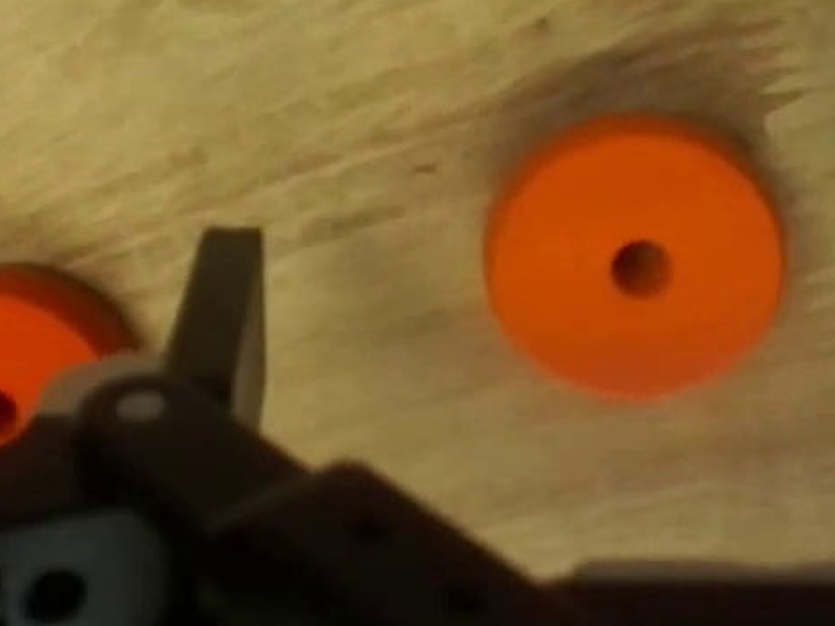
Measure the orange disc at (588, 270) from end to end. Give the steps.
True size: about 3.7 cm
Opposite edges: (490, 303), (770, 210)
Size in pixels = sqrt((770 - 490)^2 + (303 - 210)^2) = 295 px
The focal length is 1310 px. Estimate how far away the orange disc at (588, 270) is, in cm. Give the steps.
Distance from the camera = focal length * true size / size in pixels = 1310 * 3.7 / 295 = 16.4 cm
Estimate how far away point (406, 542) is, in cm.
9.0
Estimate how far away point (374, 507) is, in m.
0.093
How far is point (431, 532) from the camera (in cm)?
9.1
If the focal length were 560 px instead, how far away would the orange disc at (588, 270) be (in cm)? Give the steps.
Distance from the camera = focal length * true size / size in pixels = 560 * 3.7 / 295 = 7.0 cm
